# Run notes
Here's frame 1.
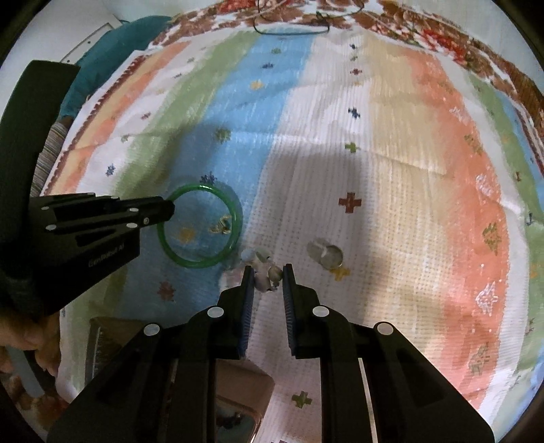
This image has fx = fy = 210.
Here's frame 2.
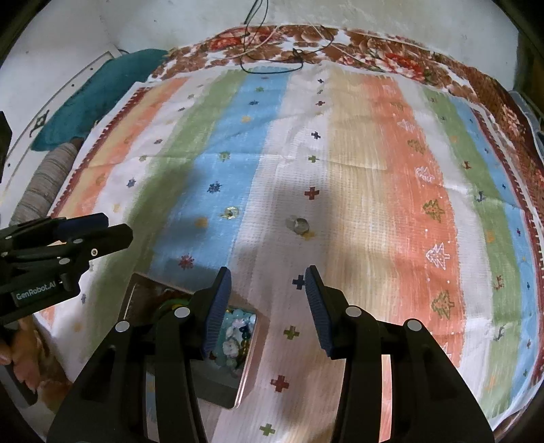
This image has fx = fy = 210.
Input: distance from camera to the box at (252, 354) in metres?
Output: 0.185
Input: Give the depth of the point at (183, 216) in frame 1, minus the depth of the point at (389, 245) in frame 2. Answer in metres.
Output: -0.029
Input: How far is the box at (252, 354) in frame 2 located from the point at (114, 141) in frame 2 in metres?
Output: 0.600
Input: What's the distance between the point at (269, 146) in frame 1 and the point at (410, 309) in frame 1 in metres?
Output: 0.200
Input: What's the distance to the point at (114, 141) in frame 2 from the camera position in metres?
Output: 0.425
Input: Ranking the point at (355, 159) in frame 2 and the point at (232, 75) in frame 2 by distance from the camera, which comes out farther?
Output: point at (232, 75) in frame 2
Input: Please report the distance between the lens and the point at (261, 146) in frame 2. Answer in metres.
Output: 0.318
